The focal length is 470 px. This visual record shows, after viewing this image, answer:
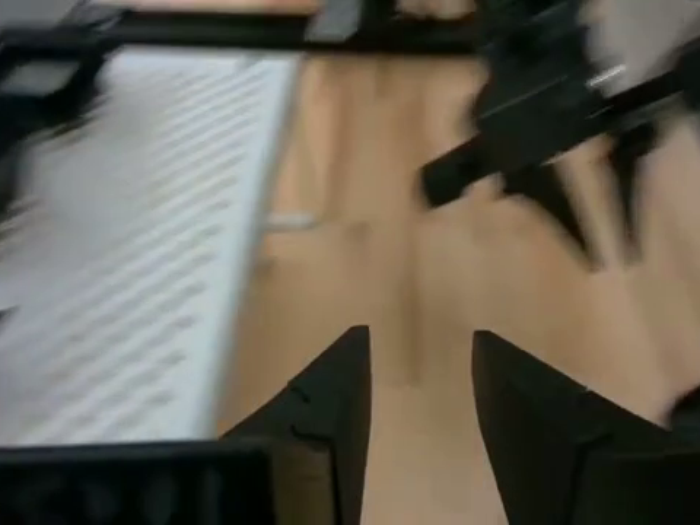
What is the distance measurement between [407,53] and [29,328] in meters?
0.53

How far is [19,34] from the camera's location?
283mm

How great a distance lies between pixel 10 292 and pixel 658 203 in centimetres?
49.6

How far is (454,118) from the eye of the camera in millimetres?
513

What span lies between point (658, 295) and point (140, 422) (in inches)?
15.17

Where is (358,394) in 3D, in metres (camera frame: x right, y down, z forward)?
(0.001, 0.022, 0.078)

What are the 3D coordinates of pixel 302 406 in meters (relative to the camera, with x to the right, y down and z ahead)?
(-0.007, 0.021, 0.069)

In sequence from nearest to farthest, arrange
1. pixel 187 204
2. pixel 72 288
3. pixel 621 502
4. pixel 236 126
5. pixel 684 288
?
pixel 621 502
pixel 72 288
pixel 187 204
pixel 236 126
pixel 684 288

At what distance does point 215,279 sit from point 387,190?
272 mm

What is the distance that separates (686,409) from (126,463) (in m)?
0.37

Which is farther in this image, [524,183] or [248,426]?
[524,183]

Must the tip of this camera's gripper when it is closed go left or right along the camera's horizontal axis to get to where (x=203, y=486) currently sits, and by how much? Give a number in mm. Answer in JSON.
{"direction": "left", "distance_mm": 29}

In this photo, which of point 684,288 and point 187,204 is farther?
point 684,288

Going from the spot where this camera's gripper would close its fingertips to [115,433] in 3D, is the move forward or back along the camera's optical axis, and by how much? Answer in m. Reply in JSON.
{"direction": "forward", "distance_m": 0.061}

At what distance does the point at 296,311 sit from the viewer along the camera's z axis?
1.224 ft

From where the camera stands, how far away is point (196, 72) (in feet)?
0.99

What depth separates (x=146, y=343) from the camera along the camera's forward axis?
0.623 feet

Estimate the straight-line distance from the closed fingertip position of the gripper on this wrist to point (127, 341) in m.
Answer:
0.13

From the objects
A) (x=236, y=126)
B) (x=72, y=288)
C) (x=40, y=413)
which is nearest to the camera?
(x=40, y=413)

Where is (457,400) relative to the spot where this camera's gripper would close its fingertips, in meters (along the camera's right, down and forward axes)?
(0.057, 0.077, 0.218)

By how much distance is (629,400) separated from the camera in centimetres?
31.9

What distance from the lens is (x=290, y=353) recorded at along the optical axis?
0.35 meters

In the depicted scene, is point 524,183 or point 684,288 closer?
point 524,183

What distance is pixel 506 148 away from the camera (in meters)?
0.21

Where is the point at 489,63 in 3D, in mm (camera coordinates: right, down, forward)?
(74, -106, 246)

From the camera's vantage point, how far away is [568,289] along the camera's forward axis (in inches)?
14.84

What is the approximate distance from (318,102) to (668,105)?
0.39 metres
